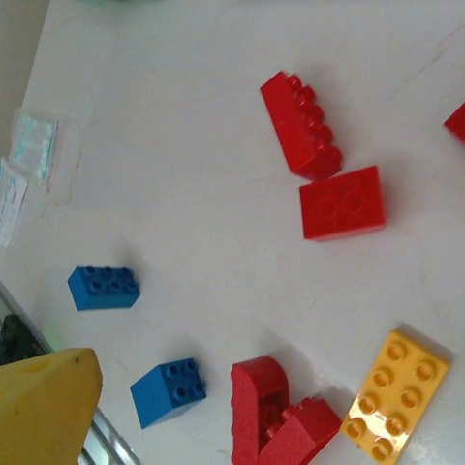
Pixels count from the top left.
Prompt: To place a caption next to the blue lego at x=171, y=387 inside the gap between the blue lego at x=171, y=387 and the gripper, should it sit to the right or left of the blue lego at x=171, y=387?
(A) right (B) left
Response: (A)

Prompt: Should a rope on the yellow lego at x=406, y=375 be pulled rightwards to centre it in the frame?
(A) yes (B) no
Response: (B)

Prompt: Held up as a printed transparency and seen from its reverse side, which side of the blue lego at x=171, y=387 would the yellow lego at x=406, y=375 be on, right or left?
(A) left (B) right
Response: (A)

